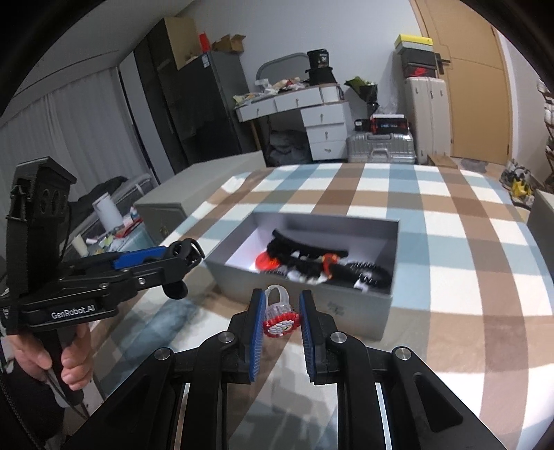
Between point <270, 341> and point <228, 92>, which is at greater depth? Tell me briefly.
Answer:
Depth comparison of point <270, 341> and point <228, 92>: the farther is point <228, 92>.
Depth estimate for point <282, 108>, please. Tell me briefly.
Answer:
From the viewpoint of this photo, point <282, 108> is 1.50 meters away.
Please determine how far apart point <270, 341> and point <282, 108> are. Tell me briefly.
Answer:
Point <270, 341> and point <282, 108> sit about 1.76 meters from each other.
